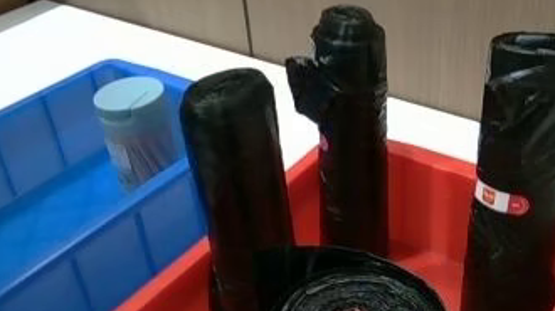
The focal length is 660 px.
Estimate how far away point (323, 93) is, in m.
0.347
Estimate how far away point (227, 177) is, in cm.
28.2
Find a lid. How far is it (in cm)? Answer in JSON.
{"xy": [132, 98], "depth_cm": 44.9}
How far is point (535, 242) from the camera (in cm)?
31.9
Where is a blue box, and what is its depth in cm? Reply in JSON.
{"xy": [0, 236], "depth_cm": 46.5}
